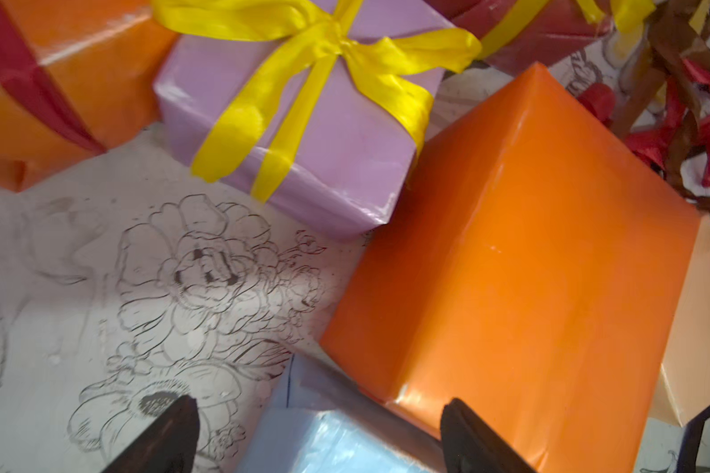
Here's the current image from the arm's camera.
> Tell me whether the jaws would still fall short of the lilac box at column 347, row 136 once pushed 20 cm along their axis.
A: No
B: Yes
A
> Depth to the yellow bow at column 323, row 37, please.
A: 15 cm
B: 24 cm
C: 38 cm
A
> would 1 cm of forward travel leave the gripper short of the pale blue box at column 339, row 463
A: Yes
B: No
A
> up or down, gripper frame, gripper line to the lilac box at column 347, row 136, how far
A: 6 cm up
B: 6 cm down
A
> which direction should the robot hand go, and how much, to face the yellow bow at column 323, row 37 straight on
A: 0 cm to the right, then 11 cm down
B: 0 cm to the right, then 11 cm up
B
